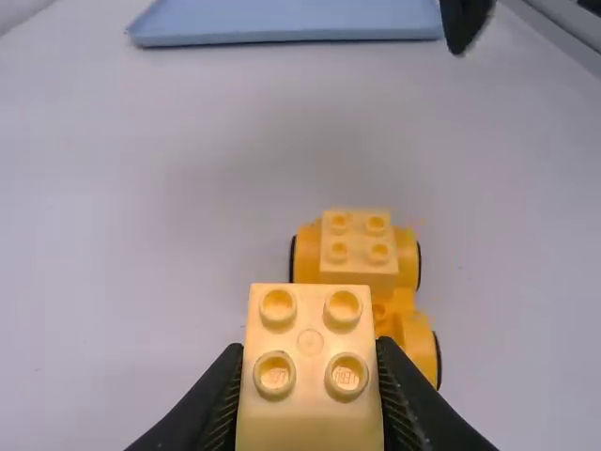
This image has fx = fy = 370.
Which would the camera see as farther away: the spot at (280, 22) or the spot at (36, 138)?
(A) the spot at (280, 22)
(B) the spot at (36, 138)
(A)
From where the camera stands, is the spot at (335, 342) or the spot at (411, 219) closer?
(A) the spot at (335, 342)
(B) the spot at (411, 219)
(A)
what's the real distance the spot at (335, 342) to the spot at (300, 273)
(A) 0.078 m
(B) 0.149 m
(A)
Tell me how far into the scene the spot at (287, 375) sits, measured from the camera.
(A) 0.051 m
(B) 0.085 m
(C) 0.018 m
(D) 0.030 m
(B)
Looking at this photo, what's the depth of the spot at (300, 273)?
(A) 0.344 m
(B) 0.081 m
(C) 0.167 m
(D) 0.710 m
(C)
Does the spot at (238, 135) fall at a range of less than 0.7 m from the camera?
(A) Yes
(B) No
(A)
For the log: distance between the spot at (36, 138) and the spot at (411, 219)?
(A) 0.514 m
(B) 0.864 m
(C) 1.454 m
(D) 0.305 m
(D)
